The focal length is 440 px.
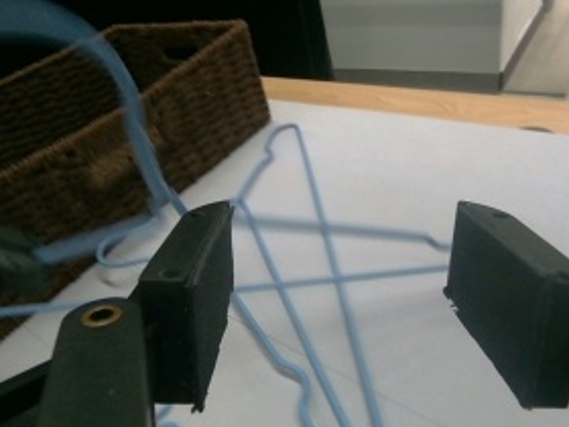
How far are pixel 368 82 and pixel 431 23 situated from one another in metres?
0.344

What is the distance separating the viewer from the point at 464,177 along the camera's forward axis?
14.83 inches

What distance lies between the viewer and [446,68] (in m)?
1.763

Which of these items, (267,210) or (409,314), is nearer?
(409,314)

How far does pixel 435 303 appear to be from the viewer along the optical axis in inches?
11.37

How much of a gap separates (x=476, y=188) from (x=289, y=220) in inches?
6.33

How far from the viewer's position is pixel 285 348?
0.292 m

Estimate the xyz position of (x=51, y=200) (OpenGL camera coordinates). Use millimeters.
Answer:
(-189, 11, -366)

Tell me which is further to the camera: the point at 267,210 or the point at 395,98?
the point at 395,98

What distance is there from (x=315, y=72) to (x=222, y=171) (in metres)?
1.027

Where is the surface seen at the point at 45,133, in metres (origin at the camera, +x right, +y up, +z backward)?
(-0.312, 0.105, -0.588)

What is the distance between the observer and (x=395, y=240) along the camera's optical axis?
341mm

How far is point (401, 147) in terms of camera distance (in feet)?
1.428

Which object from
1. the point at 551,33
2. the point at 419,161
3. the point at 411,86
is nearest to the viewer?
the point at 419,161

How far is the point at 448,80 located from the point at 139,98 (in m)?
1.639

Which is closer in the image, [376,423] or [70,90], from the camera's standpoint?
[376,423]

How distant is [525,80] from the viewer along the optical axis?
67.15 inches

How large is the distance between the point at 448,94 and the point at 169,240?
0.520 meters

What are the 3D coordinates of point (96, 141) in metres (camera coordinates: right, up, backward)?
(-0.159, 0.061, -0.380)

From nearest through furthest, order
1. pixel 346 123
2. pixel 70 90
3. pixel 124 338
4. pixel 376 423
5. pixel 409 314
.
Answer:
1. pixel 124 338
2. pixel 376 423
3. pixel 409 314
4. pixel 346 123
5. pixel 70 90

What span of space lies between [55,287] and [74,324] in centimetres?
36.4

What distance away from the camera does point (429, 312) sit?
286 millimetres

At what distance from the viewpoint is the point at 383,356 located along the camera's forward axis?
10.63 inches
